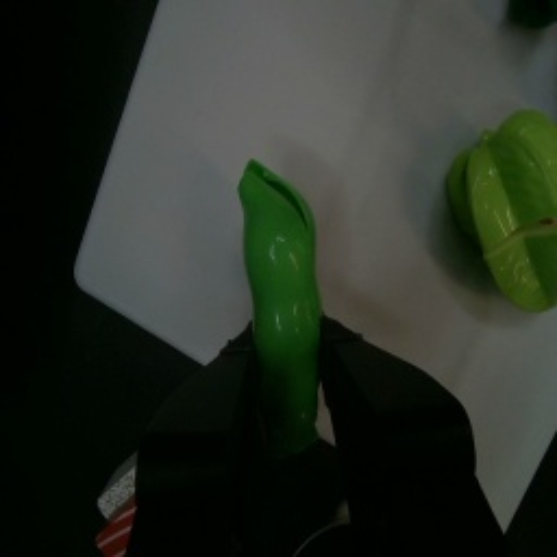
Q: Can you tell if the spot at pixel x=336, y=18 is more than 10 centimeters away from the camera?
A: yes
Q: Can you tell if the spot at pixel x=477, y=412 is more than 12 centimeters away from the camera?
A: yes
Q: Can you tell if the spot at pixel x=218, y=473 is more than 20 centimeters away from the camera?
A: no
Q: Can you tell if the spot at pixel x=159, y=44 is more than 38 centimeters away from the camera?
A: no
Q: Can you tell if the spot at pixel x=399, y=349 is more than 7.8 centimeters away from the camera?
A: yes
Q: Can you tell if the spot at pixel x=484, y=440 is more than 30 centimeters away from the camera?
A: no
